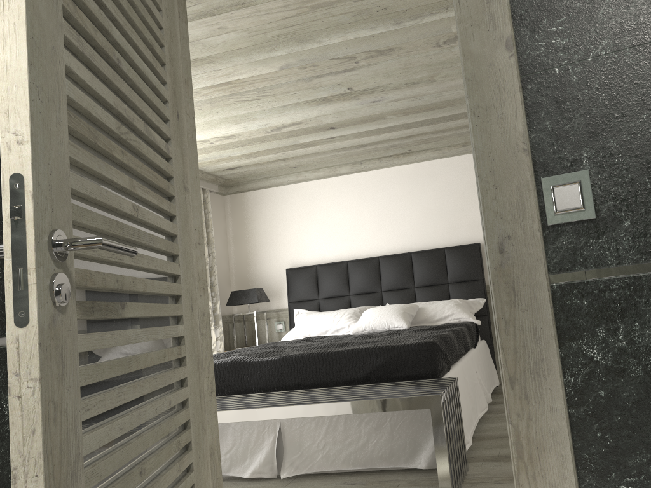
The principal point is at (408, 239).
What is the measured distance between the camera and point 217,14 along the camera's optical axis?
3.16m

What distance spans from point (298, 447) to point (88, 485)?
2.71 metres

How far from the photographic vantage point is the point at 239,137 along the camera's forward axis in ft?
17.5

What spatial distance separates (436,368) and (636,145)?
2406mm

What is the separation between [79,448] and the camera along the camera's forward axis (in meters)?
1.05

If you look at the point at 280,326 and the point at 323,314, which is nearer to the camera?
the point at 323,314

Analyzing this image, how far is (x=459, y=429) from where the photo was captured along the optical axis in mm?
3300

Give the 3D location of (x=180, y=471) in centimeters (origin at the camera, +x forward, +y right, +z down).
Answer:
(161, -67, 67)

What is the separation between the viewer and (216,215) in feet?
23.0

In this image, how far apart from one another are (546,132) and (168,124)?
124 centimetres

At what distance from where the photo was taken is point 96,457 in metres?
1.15

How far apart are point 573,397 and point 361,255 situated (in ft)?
17.8

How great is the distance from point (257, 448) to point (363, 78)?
2783 mm

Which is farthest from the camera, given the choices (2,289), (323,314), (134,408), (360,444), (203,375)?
(323,314)

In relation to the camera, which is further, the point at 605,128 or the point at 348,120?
the point at 348,120

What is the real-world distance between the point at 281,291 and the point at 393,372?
3.70 meters

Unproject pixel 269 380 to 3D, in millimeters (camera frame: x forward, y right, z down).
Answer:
(3767, -943, 953)

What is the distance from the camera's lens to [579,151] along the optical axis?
1461 millimetres

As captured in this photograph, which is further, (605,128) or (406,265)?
(406,265)

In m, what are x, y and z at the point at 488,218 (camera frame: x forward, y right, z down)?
(1.53, 0.22, -0.06)

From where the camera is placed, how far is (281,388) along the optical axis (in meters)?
3.76

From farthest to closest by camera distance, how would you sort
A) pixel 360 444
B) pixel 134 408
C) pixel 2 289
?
pixel 360 444 > pixel 2 289 > pixel 134 408

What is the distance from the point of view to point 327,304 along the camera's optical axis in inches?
261
